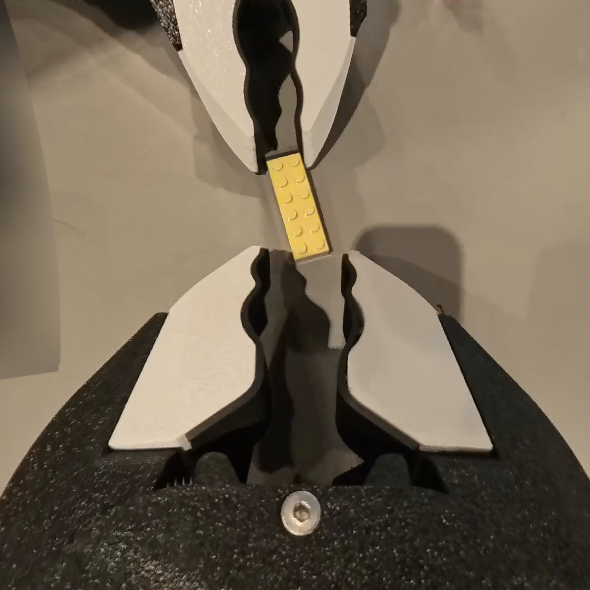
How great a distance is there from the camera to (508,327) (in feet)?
0.483

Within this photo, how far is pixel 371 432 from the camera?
2.72 inches

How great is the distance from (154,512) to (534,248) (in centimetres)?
17.5

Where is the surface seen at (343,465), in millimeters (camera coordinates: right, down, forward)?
(20, 68, 140)

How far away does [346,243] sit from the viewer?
0.523 feet

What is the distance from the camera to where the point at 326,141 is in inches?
6.71

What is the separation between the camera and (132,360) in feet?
0.264

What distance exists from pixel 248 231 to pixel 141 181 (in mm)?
62

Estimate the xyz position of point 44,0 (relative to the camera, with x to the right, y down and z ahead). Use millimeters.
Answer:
(-150, -177, 200)

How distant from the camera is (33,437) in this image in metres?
0.149

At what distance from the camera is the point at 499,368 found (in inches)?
3.02

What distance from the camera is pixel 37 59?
19.1 centimetres

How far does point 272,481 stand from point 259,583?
4.06 inches

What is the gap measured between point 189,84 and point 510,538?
0.718 ft

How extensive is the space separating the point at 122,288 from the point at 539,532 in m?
0.164

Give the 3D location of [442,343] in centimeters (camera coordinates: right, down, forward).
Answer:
(3.7, 1.2, 8.3)

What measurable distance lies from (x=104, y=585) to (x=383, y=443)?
1.88 inches

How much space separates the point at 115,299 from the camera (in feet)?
0.525
